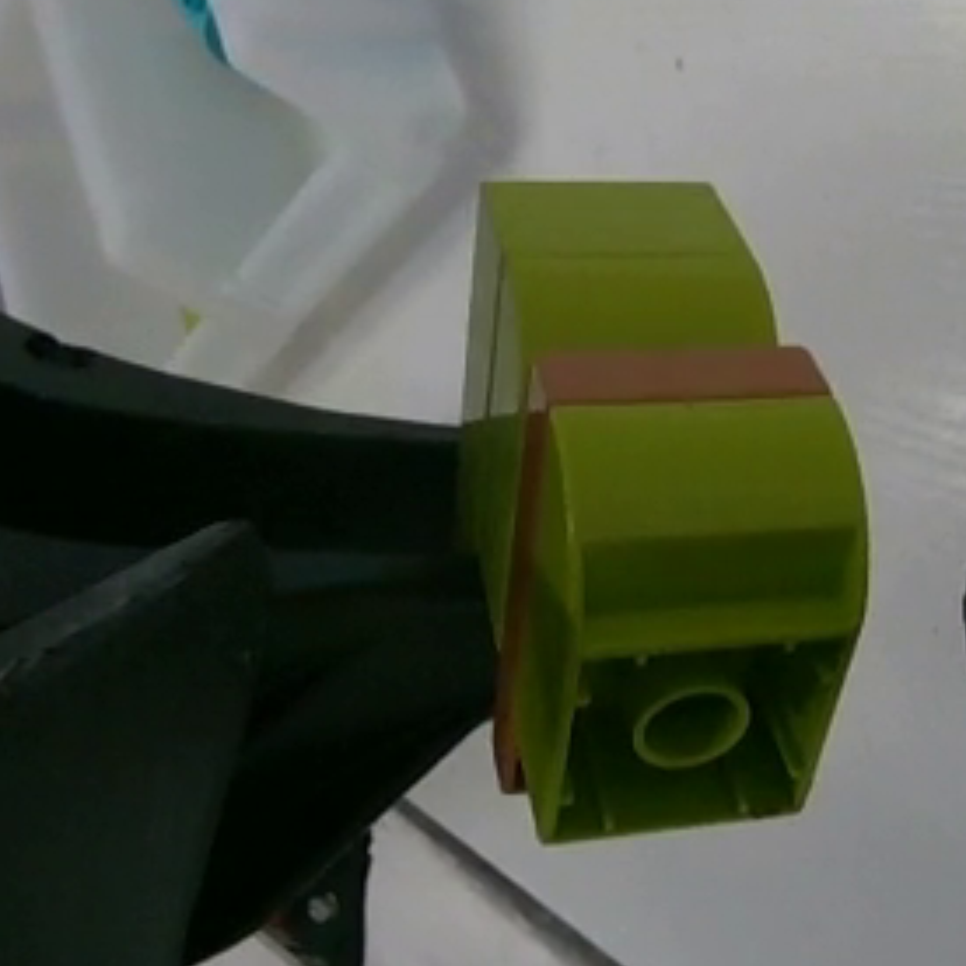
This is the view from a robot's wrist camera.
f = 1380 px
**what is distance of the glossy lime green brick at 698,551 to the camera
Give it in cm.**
13.5 cm

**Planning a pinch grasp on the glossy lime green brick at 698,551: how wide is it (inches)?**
1.4 in

